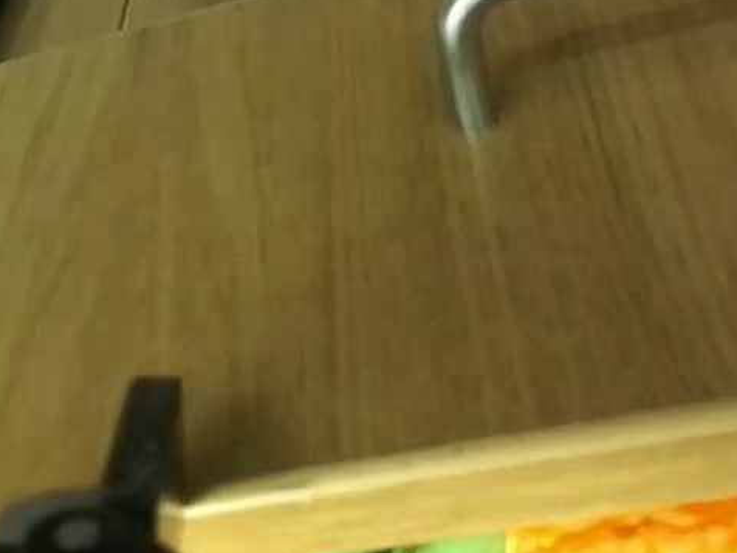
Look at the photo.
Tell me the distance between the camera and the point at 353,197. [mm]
Somewhere near 204mm.

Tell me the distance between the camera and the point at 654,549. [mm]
Somewhere near 225mm.

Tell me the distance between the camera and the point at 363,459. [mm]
Somewhere near 160mm.

